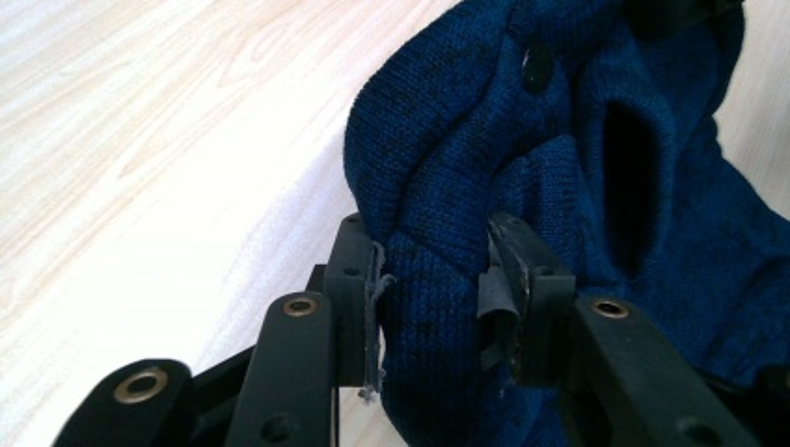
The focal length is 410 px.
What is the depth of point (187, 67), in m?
0.239
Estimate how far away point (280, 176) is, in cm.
21.8
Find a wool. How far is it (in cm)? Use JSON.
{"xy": [438, 308], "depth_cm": 8.5}
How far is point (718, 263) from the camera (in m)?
0.218
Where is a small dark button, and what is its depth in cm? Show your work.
Position in the image: (535, 62)
Edge pixels: (537, 43), (537, 94)
Apparent size = 94 - 43 = 51 px
Physical size ~ 1.2 cm
Distance = focal length * physical size / apparent size = 410 * 1.2 / 51 = 9.6 cm
